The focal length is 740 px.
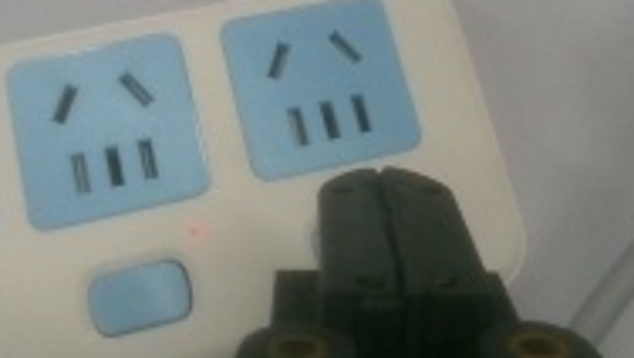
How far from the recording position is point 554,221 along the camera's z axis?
0.577 ft

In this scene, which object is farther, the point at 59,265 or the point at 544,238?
the point at 544,238

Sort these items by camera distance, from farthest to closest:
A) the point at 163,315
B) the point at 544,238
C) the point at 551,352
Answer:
the point at 544,238 → the point at 163,315 → the point at 551,352

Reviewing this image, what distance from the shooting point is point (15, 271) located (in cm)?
13.2

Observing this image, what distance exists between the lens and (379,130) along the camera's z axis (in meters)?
0.14

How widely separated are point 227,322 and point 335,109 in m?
0.05

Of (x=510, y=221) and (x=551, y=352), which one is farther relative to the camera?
(x=510, y=221)

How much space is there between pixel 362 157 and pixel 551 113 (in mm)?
64

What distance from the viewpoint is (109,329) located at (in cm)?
13.1

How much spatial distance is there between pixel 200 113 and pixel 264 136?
0.01m

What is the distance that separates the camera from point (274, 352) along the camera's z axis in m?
0.07

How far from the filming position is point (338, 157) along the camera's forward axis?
5.63 inches

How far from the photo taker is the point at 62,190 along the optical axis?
136 millimetres

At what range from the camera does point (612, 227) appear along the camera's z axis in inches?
6.97

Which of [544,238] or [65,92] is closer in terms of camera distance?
[65,92]

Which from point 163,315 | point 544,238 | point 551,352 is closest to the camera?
point 551,352

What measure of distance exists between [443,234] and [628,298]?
0.245ft

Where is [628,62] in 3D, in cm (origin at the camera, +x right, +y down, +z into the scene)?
(8.0, -3.0, 18.8)

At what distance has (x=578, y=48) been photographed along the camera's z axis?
0.616ft

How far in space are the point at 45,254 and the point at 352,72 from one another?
0.07 m

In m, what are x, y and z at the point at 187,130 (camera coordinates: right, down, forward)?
(-0.025, -0.009, 0.141)

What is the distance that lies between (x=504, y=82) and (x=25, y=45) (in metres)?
0.11

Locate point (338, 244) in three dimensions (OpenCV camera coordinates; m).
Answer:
(0.003, 0.008, 0.088)
